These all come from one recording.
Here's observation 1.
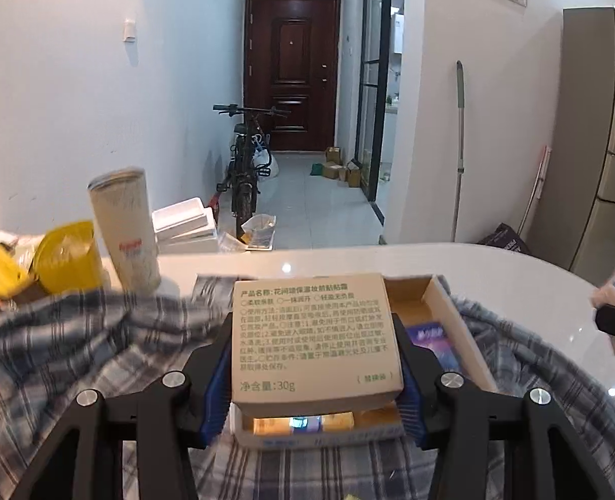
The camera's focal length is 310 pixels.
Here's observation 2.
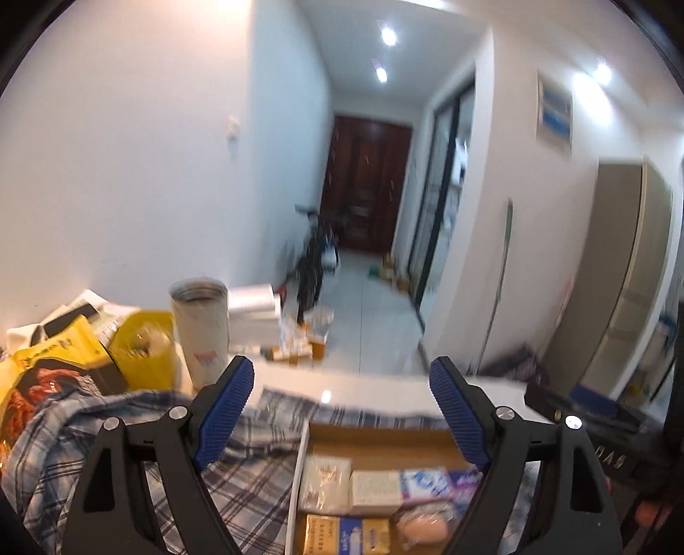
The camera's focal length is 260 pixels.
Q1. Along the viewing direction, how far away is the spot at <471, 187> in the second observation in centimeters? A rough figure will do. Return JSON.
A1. {"result_cm": 133}

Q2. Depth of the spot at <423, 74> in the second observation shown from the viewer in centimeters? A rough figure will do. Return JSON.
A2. {"result_cm": 199}

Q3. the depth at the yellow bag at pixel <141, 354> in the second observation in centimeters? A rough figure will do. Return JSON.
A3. {"result_cm": 30}

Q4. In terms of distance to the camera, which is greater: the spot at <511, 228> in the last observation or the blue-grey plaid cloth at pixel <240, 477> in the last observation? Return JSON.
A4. {"result": "spot at <511, 228> in the last observation"}

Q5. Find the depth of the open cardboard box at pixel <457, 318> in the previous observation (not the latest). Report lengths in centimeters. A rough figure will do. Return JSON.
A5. {"result_cm": 31}

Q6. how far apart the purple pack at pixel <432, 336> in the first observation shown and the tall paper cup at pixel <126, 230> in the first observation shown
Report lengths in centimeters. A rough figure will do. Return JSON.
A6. {"result_cm": 39}

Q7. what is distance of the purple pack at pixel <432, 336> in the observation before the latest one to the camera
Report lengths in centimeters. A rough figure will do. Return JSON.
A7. {"result_cm": 32}

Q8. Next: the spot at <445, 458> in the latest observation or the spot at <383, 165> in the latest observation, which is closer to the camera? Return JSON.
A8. {"result": "spot at <445, 458> in the latest observation"}

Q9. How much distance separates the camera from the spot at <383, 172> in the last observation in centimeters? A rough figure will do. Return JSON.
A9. {"result_cm": 366}

